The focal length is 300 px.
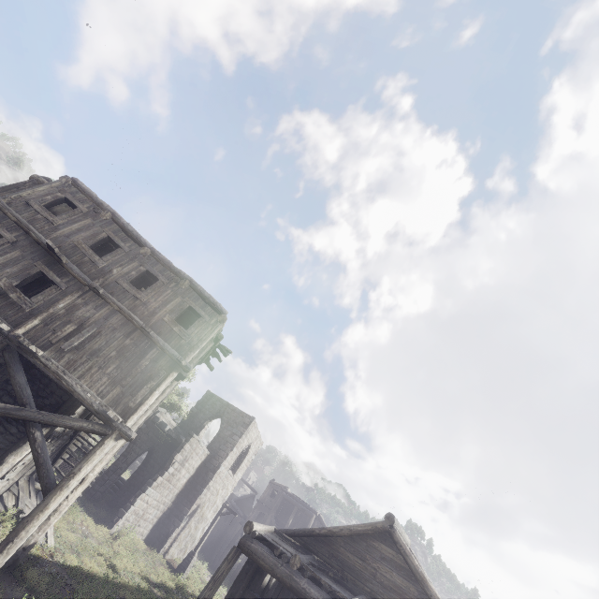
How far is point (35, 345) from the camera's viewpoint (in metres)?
9.84

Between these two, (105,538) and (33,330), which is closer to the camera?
(33,330)

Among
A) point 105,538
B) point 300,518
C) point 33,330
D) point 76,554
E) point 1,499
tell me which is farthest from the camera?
point 300,518

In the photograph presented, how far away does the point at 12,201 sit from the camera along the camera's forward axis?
11430mm

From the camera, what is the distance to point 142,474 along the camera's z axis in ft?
78.5

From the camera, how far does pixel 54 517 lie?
995cm

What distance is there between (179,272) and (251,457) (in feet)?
80.5

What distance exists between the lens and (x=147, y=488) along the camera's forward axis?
1983cm

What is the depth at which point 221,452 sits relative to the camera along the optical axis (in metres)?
26.1

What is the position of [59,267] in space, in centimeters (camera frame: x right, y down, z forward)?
(-904, -122, 1127)

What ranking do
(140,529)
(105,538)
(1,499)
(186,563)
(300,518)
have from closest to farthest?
(1,499) < (105,538) < (140,529) < (186,563) < (300,518)

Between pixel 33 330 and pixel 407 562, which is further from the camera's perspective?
pixel 407 562

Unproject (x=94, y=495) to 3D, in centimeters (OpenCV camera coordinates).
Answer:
(-1393, 1330, 2031)

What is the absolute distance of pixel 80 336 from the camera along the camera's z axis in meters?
10.5

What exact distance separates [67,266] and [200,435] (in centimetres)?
2555

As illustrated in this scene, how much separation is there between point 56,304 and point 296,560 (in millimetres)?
12521

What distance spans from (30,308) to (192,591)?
23.3 metres

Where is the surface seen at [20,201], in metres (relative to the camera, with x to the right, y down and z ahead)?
(-10.79, -3.78, 11.56)

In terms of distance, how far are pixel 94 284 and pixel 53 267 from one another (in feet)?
4.93

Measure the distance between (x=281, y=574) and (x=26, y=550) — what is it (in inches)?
322

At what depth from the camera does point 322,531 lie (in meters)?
13.0

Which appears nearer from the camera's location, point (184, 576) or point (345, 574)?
point (345, 574)

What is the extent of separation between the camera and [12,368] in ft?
31.1
